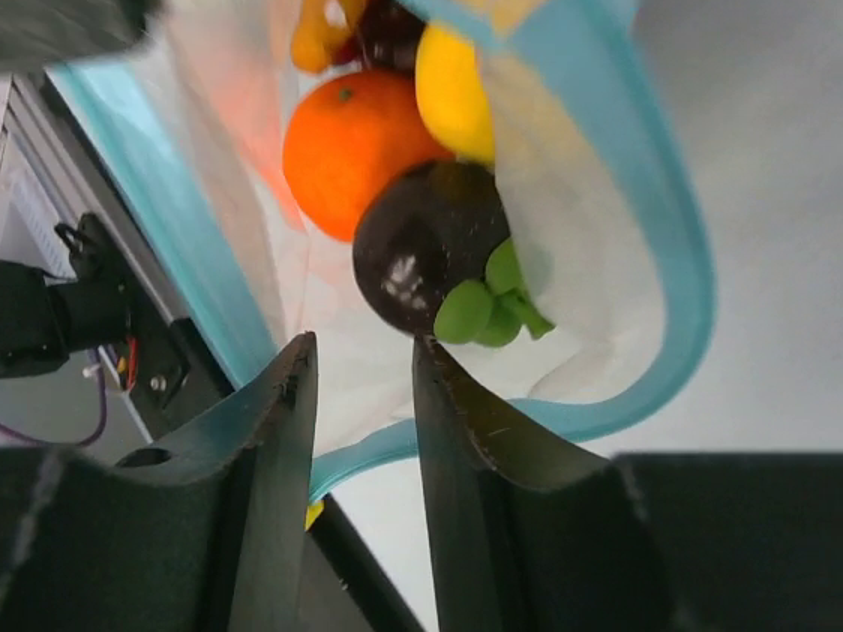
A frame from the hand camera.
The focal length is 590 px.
1. In the photo, do the fingertips sit to the right or to the left of the dark purple fruit at pixel (x=426, y=246)?
1. left
2. right
1
2. Given the location of the orange ball at pixel (x=351, y=153), what camera-frame translation (left/right, up/down, forward/back) would bring the dark purple fruit at pixel (x=426, y=246) to it?
1. right by 27 mm; down by 38 mm; forward by 23 mm
2. left by 27 mm; down by 38 mm; forward by 23 mm
3. left by 27 mm; up by 38 mm; forward by 23 mm
4. right by 27 mm; up by 38 mm; forward by 23 mm
3
